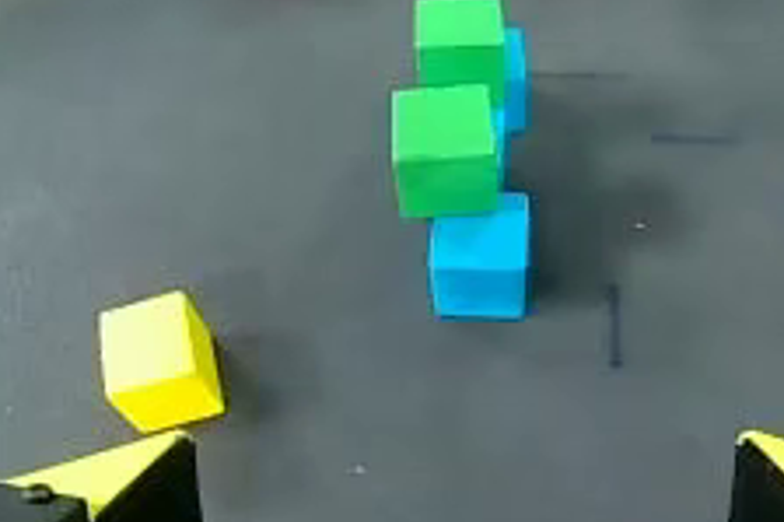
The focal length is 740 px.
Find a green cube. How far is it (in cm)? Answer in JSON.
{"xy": [442, 124], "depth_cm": 22.0}
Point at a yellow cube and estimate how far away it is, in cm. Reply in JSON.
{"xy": [162, 369], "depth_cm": 19.7}
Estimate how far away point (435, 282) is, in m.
0.23
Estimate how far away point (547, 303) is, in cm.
24.8
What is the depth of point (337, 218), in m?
0.27
